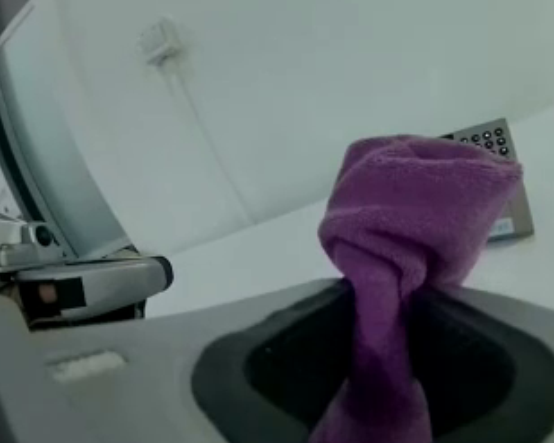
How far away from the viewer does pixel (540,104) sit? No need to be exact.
18 in.
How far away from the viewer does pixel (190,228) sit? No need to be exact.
32 in.
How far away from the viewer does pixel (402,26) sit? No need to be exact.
18 in.
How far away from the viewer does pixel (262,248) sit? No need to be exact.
22 in.
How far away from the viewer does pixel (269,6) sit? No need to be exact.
20 in.
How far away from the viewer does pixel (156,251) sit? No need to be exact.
34 in.
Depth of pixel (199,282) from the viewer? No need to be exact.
23 in.
